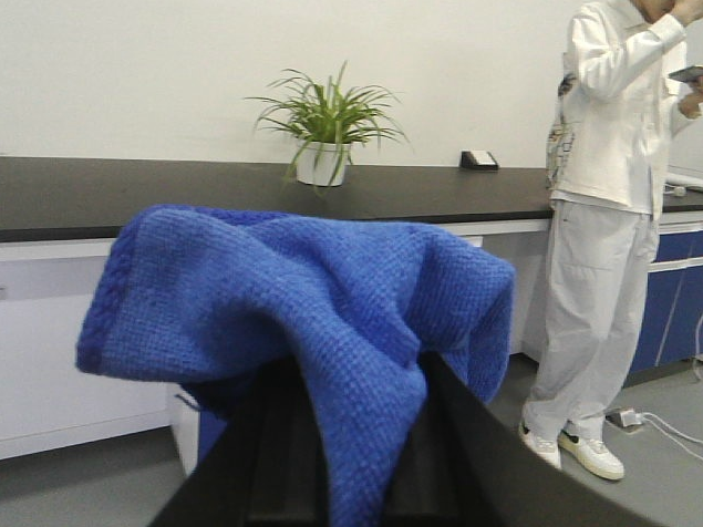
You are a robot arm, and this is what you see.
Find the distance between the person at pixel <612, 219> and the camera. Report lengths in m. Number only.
1.50
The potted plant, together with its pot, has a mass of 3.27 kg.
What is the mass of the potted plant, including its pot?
3.27 kg
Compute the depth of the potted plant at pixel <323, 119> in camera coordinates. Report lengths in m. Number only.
1.67
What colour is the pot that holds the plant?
The pot is white.
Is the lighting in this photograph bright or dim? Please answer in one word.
Bright
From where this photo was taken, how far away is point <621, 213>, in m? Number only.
1.49
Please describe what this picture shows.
A blue cloth is held up close to the camera by a dark gripper, in a room with a long dark countertop, a potted plant and a standing person dressed in white.
